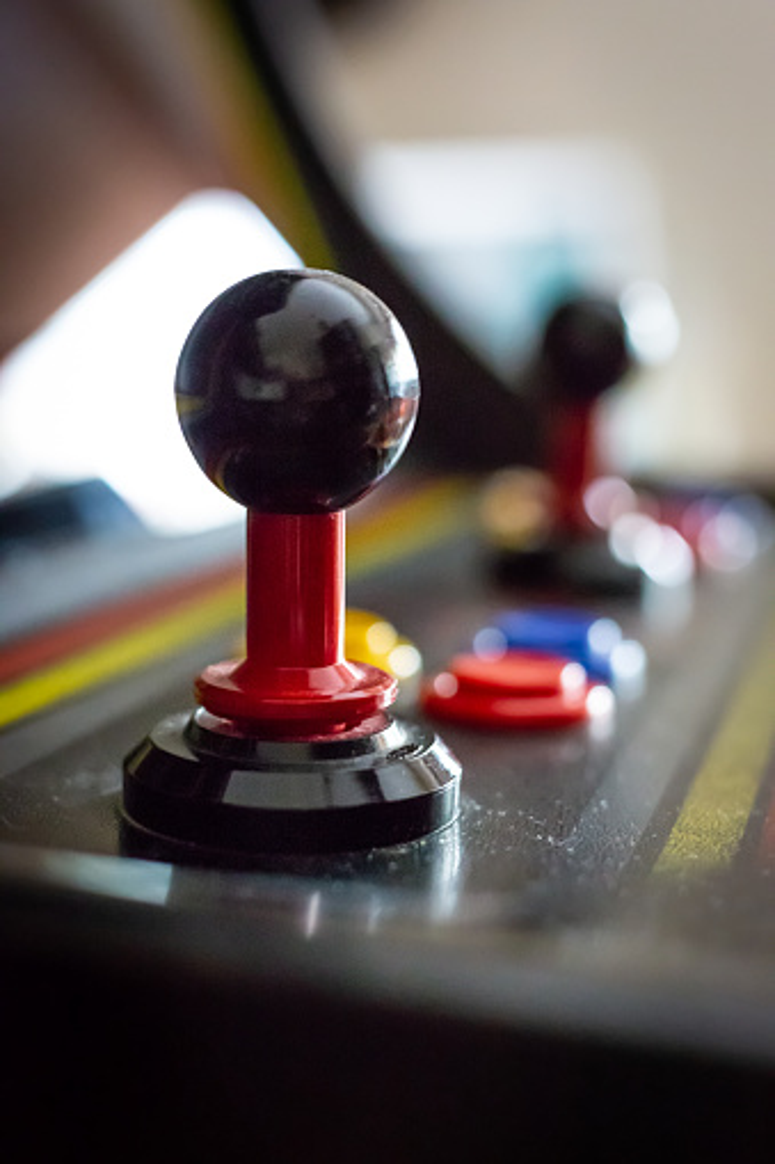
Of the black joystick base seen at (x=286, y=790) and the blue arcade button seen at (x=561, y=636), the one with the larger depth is the blue arcade button.
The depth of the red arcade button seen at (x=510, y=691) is 15.3 in.
